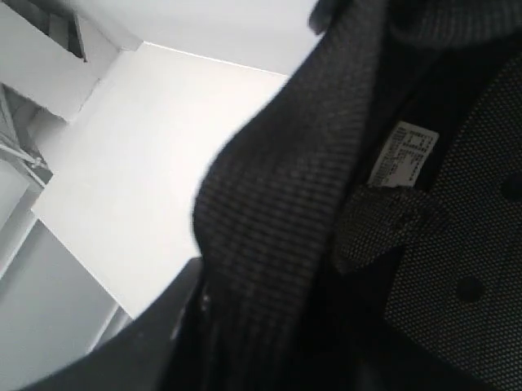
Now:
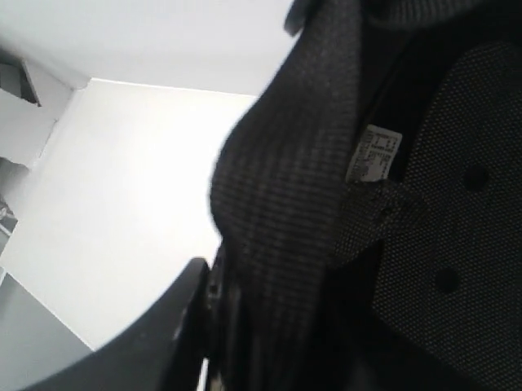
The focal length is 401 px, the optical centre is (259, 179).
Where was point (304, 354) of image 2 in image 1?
on the gripper
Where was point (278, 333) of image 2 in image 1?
on the gripper
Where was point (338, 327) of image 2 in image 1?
on the gripper
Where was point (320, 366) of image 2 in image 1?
on the gripper
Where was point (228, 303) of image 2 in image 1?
on the gripper
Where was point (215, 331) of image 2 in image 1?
on the gripper
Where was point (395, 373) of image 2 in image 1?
on the gripper
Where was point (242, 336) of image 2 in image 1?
on the gripper
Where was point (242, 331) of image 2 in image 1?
on the gripper
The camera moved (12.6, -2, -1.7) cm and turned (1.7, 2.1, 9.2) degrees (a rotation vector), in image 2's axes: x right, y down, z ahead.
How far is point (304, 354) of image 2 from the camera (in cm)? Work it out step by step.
Match in image 1: it moves with the camera, so can't triangulate
Depth ≈ 7.2 cm
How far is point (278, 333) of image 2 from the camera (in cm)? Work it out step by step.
Match in image 1: it moves with the camera, so can't triangulate
Depth ≈ 7.7 cm
